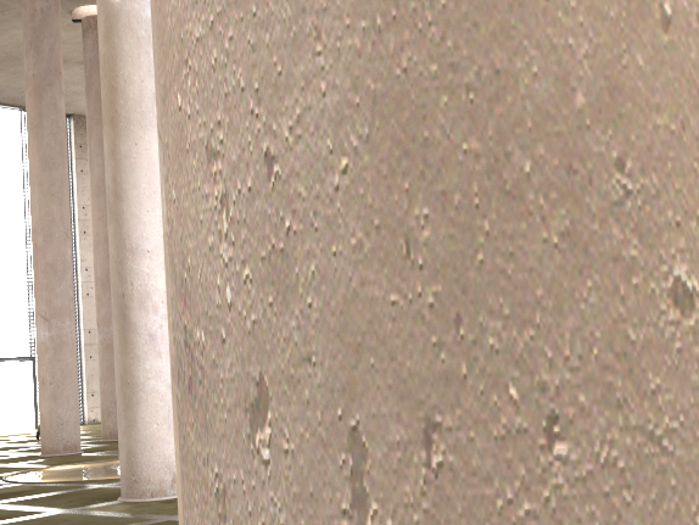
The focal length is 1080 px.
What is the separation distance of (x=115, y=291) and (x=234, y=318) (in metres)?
12.3

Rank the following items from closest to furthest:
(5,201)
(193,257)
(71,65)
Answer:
1. (193,257)
2. (71,65)
3. (5,201)

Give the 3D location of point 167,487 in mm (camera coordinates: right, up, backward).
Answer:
(-2169, -2682, -12825)

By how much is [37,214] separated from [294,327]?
22.0 meters

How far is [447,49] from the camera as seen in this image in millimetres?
1048

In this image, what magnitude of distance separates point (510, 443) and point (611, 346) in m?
0.13

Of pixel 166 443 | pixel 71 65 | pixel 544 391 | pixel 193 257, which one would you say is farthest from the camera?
pixel 71 65

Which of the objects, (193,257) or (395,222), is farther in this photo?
(193,257)

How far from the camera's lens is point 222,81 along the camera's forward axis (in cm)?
117

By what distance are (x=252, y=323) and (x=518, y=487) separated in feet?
1.05

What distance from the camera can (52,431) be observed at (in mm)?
21640

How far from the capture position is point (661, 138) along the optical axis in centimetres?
106

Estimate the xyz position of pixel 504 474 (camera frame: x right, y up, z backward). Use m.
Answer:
(0.14, -0.20, -1.01)

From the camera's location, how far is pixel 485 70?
1.04 metres

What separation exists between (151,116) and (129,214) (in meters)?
1.26

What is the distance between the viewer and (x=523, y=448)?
3.31 ft

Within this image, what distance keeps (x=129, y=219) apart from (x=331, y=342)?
12294 mm

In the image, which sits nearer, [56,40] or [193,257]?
[193,257]

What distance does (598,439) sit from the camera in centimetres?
101

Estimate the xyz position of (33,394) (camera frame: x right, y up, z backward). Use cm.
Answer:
(-1013, -421, -3449)

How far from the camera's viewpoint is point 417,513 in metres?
1.02

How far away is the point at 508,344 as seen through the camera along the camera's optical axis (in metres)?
1.02

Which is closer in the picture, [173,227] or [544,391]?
[544,391]
